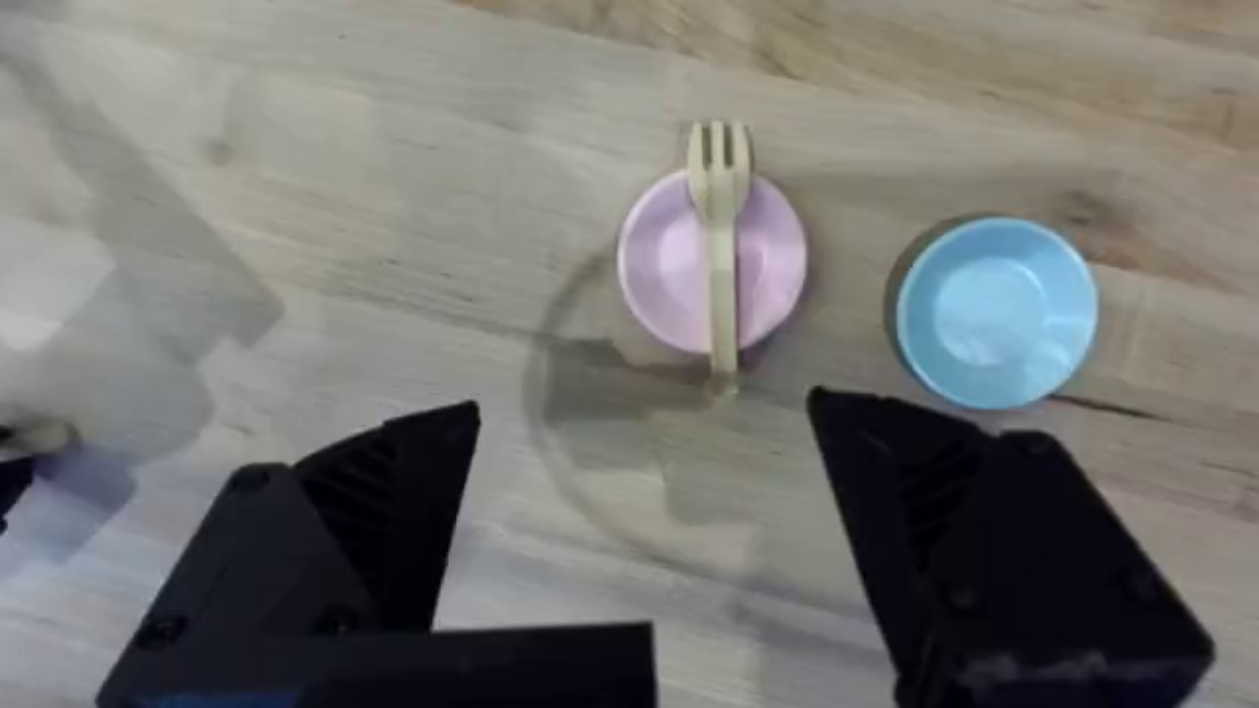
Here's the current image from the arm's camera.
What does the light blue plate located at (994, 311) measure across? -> Around 83 millimetres
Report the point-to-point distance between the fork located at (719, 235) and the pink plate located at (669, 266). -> Around 25 millimetres
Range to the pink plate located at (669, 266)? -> Around 310 millimetres
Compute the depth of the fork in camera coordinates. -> Around 304 millimetres
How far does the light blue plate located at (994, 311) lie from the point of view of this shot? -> Around 299 millimetres
